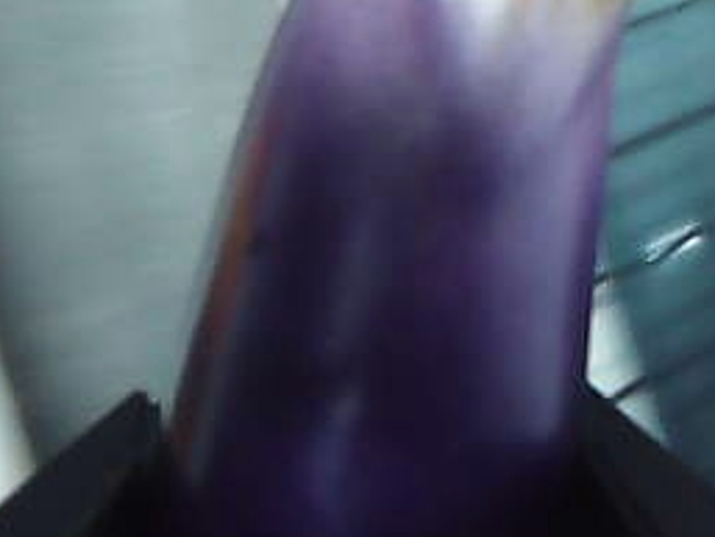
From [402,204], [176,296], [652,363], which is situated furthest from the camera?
[652,363]

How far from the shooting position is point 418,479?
0.291 ft

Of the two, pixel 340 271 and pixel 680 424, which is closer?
pixel 340 271

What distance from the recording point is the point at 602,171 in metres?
0.10

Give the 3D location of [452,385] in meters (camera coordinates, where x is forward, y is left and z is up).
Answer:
(0.089, -0.007, -0.008)

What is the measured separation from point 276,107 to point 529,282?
0.074 feet

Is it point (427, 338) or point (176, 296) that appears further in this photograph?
point (176, 296)

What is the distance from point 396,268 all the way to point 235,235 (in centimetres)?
1.3

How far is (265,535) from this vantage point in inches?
3.53

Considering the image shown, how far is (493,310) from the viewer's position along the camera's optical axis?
9.0cm

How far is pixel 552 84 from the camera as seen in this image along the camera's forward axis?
9.1 cm

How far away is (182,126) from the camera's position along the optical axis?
29.0 cm

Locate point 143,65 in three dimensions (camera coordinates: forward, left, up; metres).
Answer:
(0.286, 0.050, 0.047)

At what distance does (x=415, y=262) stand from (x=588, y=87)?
19 millimetres

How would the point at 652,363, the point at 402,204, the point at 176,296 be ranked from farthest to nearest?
the point at 652,363
the point at 176,296
the point at 402,204

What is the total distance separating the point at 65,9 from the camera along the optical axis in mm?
278

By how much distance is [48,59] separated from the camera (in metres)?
0.28

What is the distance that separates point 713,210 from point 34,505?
0.25 metres

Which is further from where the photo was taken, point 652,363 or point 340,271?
point 652,363

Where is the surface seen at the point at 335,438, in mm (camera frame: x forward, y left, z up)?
(88, 2, -12)

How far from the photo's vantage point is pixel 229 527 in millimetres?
91

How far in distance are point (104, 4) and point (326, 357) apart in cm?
21.1

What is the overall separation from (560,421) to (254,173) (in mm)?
29
